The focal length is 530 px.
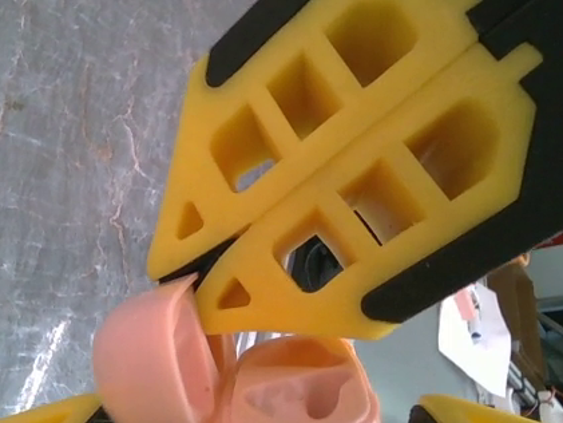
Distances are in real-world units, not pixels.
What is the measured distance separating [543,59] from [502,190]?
16mm

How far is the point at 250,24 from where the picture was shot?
7.8cm

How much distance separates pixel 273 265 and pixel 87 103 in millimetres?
310

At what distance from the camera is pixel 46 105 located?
1.057 ft

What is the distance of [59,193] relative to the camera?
315 millimetres

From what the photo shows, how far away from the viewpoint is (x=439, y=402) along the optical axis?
0.084 metres

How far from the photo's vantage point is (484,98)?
67mm

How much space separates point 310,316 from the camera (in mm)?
77

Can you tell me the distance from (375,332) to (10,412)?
0.843ft

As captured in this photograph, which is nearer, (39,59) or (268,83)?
(268,83)

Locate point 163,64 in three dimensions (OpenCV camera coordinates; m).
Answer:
(-0.095, -0.118, 0.421)

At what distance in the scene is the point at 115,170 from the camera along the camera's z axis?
0.355m

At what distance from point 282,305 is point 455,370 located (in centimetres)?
77.6

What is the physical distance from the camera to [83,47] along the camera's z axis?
35.7cm

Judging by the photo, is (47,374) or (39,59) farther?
(39,59)

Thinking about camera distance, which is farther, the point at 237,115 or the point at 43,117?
the point at 43,117

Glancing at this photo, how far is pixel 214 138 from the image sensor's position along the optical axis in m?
0.082

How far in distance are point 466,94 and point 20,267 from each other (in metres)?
0.278

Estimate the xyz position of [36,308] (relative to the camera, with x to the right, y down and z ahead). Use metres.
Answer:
(-0.137, 0.054, 0.286)

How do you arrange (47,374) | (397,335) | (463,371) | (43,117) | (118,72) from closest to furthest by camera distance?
(47,374) < (43,117) < (118,72) < (397,335) < (463,371)

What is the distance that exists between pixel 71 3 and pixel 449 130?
0.355 m

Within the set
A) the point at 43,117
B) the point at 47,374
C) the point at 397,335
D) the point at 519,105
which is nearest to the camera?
the point at 519,105

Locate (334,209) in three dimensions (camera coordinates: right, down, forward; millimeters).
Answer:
(8, 0, 75)
